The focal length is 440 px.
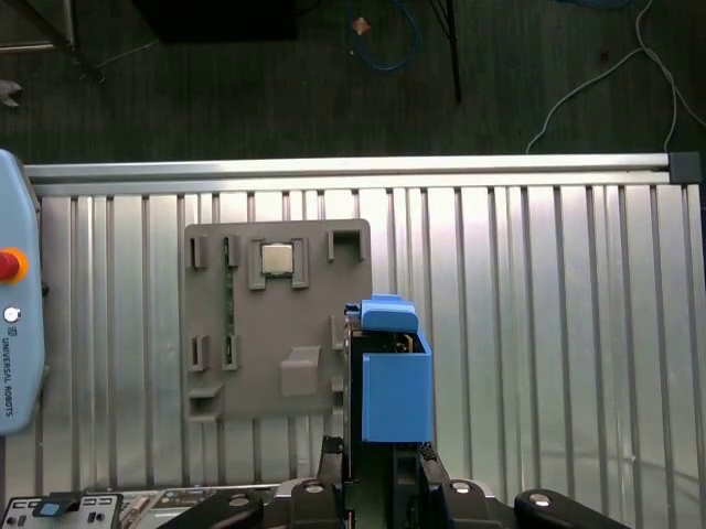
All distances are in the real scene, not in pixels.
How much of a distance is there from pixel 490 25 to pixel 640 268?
115.6cm

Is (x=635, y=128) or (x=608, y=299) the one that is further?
(x=635, y=128)

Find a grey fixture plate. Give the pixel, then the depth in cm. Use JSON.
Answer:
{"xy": [277, 320], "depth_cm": 48.1}

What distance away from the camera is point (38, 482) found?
0.470 meters

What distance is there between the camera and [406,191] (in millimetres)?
506

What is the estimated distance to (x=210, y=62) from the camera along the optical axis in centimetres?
131.8

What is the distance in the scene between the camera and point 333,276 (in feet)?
1.600

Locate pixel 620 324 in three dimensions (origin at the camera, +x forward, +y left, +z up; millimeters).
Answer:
(508, -314, -65)

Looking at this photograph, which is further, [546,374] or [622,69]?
[622,69]

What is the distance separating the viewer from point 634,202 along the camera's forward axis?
0.516 m

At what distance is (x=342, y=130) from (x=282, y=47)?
1.038ft

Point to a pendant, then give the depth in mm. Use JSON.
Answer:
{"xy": [17, 320], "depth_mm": 439}

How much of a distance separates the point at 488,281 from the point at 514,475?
0.224 m

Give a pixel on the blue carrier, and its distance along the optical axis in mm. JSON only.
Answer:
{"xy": [392, 380], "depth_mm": 120}

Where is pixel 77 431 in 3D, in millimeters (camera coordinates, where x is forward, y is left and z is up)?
(475, 304, -179)

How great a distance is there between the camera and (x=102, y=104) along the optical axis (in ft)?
4.260

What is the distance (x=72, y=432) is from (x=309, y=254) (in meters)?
0.327

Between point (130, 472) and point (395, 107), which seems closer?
point (130, 472)

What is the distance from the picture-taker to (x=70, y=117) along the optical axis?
129.3 centimetres

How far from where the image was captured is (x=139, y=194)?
489mm
